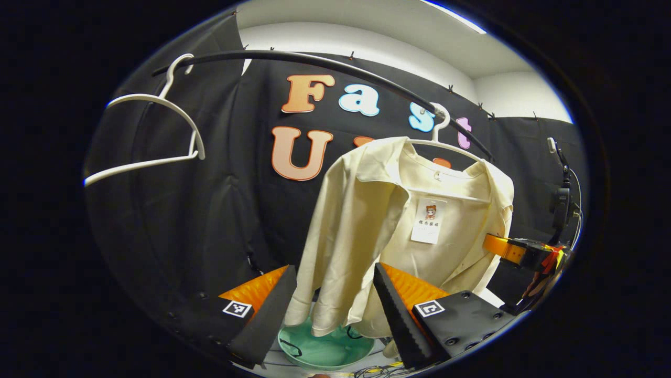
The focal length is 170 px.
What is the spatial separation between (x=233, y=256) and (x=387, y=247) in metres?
0.997

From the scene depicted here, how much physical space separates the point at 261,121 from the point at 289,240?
0.897 metres

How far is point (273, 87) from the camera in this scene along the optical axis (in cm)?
82.1

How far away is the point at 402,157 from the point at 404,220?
0.448 feet

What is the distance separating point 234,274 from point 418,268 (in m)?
1.089

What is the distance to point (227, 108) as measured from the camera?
738 mm

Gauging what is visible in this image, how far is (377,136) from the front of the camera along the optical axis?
35.68 inches

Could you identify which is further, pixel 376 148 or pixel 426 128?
pixel 426 128

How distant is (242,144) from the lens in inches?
35.27

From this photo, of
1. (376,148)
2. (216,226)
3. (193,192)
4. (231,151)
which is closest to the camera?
(376,148)

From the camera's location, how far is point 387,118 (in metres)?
0.903

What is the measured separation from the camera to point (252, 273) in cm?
100.6

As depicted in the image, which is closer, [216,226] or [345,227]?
[345,227]

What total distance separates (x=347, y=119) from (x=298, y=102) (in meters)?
0.318

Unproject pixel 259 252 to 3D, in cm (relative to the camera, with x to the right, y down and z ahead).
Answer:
(-57.2, 52.8, 109.3)

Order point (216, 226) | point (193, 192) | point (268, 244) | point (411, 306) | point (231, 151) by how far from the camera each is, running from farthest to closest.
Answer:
1. point (268, 244)
2. point (231, 151)
3. point (216, 226)
4. point (193, 192)
5. point (411, 306)

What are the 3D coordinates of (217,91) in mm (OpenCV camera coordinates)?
(-633, -611, 570)

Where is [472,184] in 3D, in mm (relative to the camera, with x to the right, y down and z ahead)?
(270, -16, 247)

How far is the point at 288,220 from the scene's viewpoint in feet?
3.334

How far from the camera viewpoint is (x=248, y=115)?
86.2 cm

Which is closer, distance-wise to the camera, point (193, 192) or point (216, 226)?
point (193, 192)

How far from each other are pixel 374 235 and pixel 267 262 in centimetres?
117.7

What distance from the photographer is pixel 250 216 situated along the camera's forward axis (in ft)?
3.355
